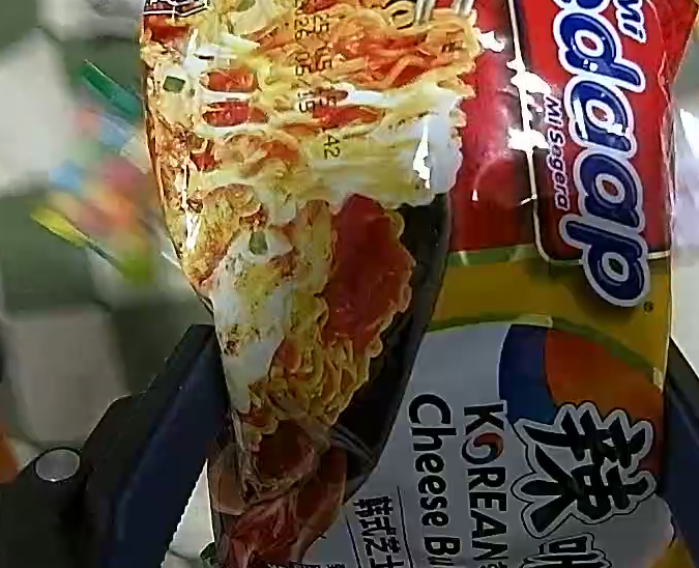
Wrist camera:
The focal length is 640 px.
Measured in 3D, the distance from the yellow-red noodle packet at 431,251 to point 643,352 is 4 centimetres.
Between point 610,7 and point 262,531, the nearer to the camera turns out to be point 610,7.
The straight-line distance between point 417,461 and point 134,68 is 23 centimetres.
From the lens, point 643,352 is about 9 centimetres away.
